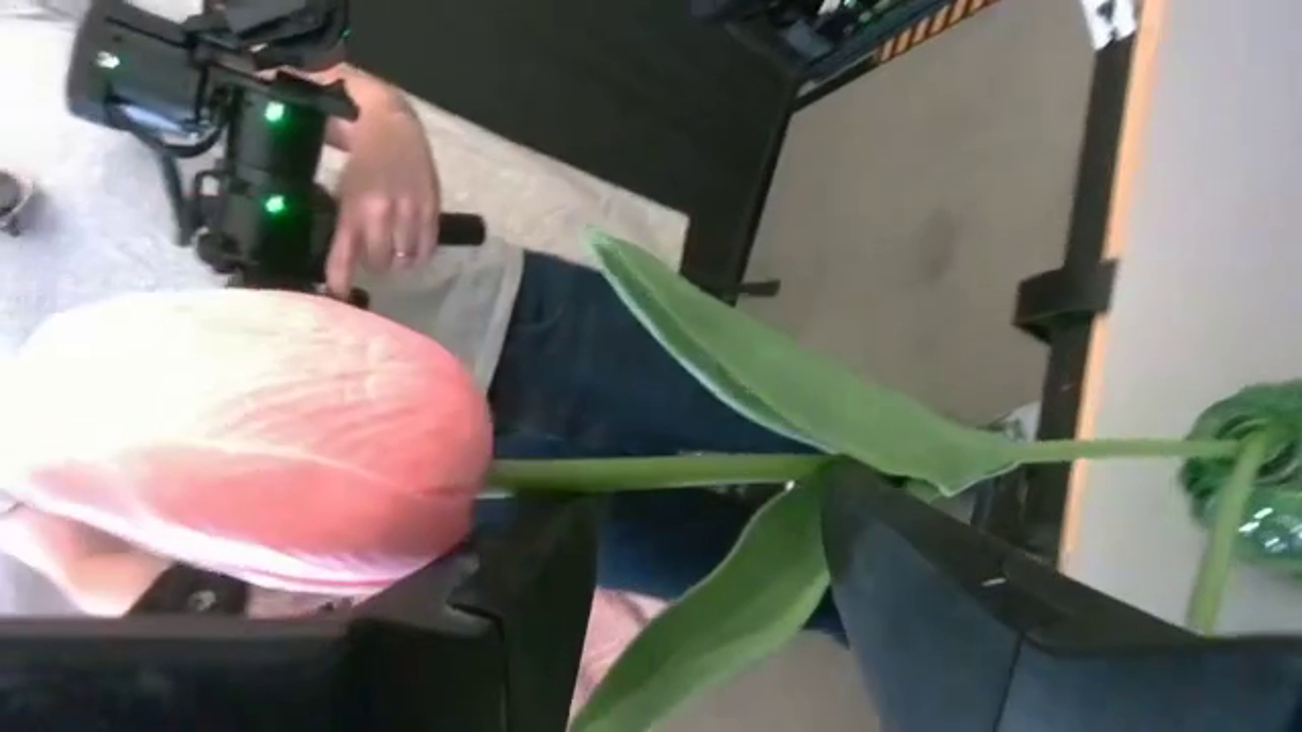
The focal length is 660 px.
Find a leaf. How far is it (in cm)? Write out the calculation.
Pixel: (713, 608)
Opposite edges: (687, 593), (757, 660)
Span in pixels = √((757 − 687)² + (660 − 593)²) = 97 px
True span ≈ 1.6 cm
Depth = focal length × true span / span in pixels = 660 × 1.6 / 97 = 10.9 cm
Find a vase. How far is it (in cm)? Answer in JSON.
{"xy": [1262, 458], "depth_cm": 19.1}
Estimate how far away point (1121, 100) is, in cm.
34.9
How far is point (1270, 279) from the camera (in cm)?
26.2
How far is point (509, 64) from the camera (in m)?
1.936
